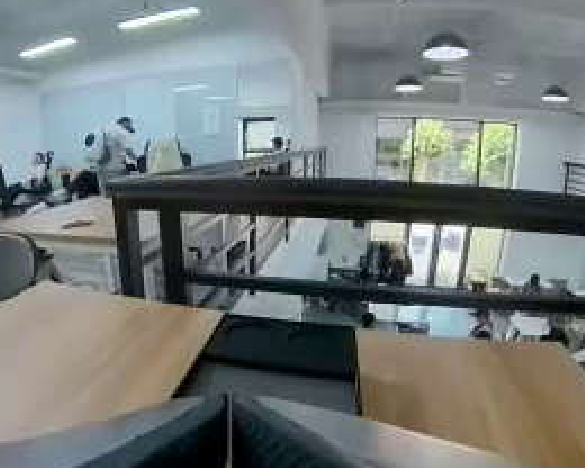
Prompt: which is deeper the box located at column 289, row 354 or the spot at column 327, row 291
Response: The spot at column 327, row 291 is more distant.

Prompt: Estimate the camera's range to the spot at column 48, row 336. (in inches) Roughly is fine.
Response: Estimated at 20 in.

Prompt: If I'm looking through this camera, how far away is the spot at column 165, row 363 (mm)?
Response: Around 478 mm.

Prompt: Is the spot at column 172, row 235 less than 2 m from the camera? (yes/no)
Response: yes

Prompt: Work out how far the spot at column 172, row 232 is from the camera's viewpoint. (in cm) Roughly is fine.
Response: About 75 cm.

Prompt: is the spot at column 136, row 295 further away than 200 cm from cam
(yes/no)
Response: no

